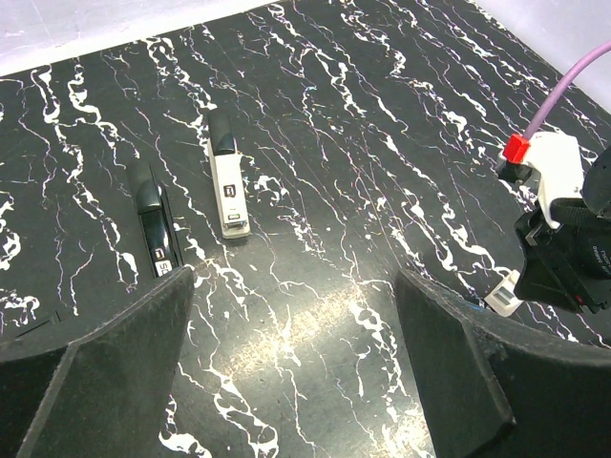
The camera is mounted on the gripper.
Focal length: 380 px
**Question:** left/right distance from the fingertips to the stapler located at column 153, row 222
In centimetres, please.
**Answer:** Left 14.8 centimetres

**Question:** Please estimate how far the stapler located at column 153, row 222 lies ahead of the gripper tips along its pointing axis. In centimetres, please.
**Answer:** 17.1 centimetres

